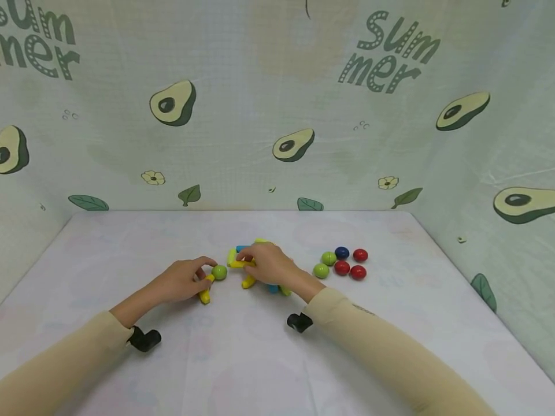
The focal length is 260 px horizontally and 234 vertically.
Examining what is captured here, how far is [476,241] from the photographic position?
2.059 feet

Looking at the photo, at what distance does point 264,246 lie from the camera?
529 mm

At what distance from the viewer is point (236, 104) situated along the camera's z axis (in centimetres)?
53.1

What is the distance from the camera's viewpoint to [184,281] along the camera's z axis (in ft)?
1.570

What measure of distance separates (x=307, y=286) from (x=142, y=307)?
26.8cm

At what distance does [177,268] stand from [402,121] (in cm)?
59.6

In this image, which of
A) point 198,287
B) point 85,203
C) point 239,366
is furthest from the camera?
point 85,203

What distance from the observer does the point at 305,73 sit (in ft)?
1.663

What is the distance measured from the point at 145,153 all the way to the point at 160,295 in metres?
0.362

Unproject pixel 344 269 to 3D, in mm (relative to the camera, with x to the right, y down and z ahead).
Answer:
(151, 155, 616)

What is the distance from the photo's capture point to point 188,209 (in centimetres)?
76.8

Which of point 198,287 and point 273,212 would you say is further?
point 273,212

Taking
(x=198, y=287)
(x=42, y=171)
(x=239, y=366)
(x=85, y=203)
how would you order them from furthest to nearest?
(x=85, y=203), (x=42, y=171), (x=198, y=287), (x=239, y=366)

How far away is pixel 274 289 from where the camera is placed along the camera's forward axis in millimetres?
565

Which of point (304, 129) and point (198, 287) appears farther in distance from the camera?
point (304, 129)

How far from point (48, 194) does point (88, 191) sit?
0.088 metres

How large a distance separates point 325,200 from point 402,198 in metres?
0.233

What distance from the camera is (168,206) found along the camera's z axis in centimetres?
73.9

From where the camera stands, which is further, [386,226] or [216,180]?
[386,226]

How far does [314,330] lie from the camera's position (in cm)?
49.6

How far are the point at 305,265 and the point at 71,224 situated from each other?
634 mm

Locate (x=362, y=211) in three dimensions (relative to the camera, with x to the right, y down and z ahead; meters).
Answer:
(0.259, 0.012, 0.832)

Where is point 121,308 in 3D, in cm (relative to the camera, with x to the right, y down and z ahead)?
(-24.0, 17.1, 38.7)
